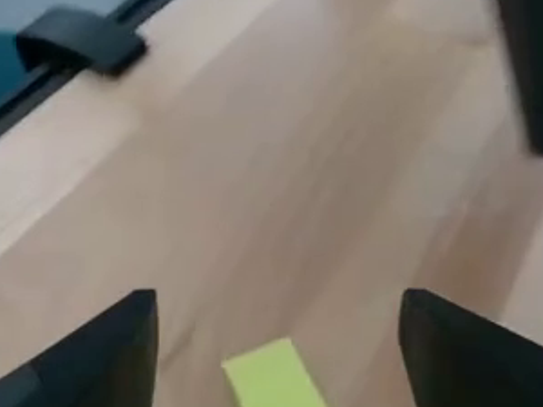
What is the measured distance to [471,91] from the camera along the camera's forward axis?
0.750 feet

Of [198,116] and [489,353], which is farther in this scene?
[198,116]

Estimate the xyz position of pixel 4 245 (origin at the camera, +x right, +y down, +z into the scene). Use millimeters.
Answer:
(-87, 14, 184)

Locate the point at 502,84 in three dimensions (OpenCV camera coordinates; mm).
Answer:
(87, -45, 231)

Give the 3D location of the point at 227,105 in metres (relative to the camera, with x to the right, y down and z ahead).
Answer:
(-0.018, -0.037, 0.225)

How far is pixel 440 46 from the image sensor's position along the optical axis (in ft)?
0.807

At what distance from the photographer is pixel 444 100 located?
22.5 cm

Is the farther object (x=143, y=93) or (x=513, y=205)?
(x=143, y=93)

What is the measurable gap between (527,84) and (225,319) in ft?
0.327

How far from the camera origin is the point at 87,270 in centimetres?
17.8

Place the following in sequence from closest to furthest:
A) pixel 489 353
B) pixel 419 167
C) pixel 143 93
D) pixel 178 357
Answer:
pixel 489 353 < pixel 178 357 < pixel 419 167 < pixel 143 93

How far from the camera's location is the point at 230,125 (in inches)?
8.60

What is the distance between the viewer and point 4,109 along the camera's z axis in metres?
0.228

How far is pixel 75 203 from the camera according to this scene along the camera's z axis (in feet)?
0.639

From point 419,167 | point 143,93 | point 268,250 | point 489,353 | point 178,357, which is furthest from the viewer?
point 143,93

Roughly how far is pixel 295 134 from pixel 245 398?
100mm

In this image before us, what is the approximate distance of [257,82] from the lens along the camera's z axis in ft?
0.768

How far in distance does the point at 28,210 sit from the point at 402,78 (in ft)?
0.487

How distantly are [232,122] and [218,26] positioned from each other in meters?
0.063

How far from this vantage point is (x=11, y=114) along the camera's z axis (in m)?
0.223

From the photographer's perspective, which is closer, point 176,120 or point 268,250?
point 268,250

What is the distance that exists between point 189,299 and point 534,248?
105 mm

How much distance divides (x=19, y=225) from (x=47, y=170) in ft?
0.081
